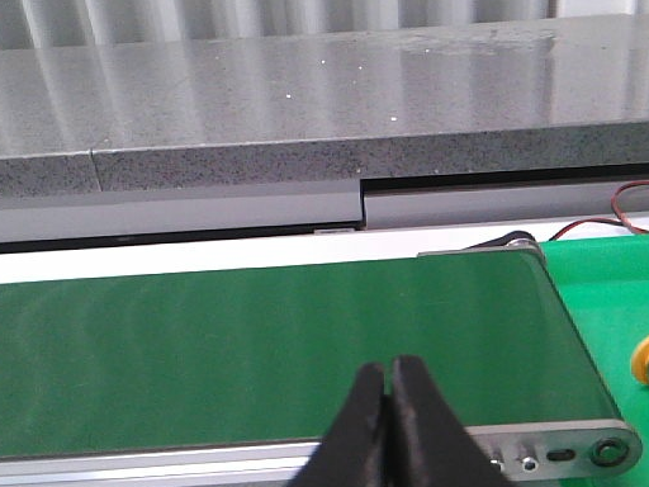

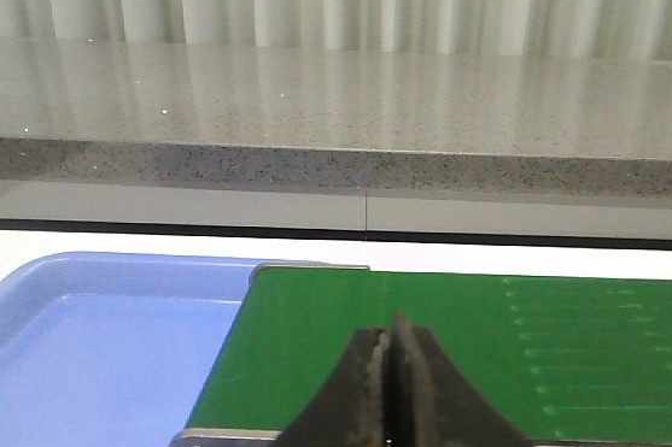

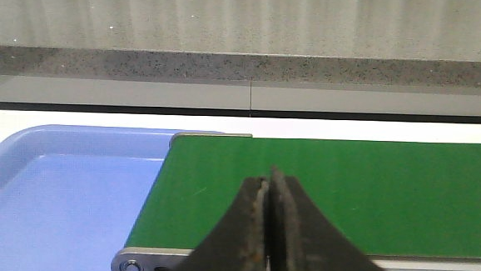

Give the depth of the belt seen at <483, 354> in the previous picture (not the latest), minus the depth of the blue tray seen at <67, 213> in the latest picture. -65 millimetres
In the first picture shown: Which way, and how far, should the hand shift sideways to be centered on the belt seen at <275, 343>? left by 54 millimetres
